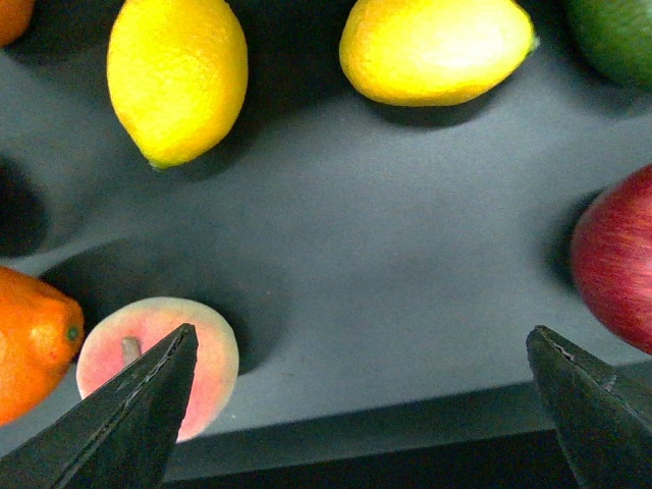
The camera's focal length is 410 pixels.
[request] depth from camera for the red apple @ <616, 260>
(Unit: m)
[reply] 0.148 m
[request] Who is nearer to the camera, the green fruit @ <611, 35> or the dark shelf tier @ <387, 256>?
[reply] The green fruit
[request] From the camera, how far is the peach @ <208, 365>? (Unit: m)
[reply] 0.208 m
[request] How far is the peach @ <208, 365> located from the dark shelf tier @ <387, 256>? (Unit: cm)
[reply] 11.0 cm
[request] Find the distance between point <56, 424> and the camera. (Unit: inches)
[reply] 2.6 in
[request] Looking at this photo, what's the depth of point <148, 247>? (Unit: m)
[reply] 0.254 m
